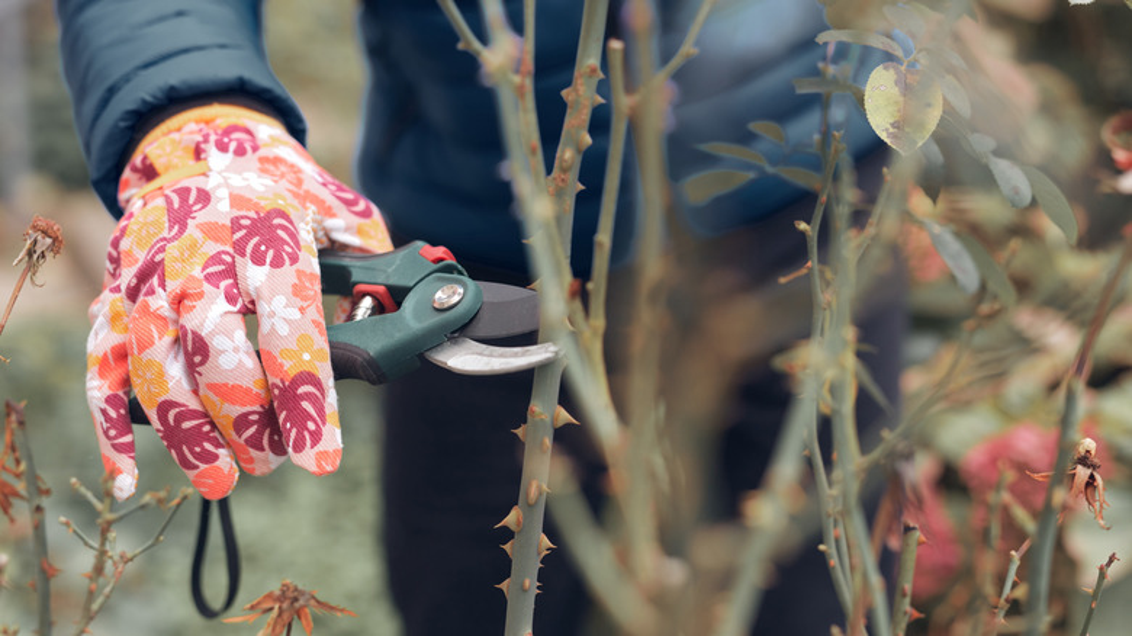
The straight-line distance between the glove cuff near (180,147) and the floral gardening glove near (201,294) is 13.4 cm.
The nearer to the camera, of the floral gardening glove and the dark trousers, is the floral gardening glove.
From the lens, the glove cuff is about 81.7 cm away.
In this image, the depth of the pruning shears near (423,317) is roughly 72.8 cm.
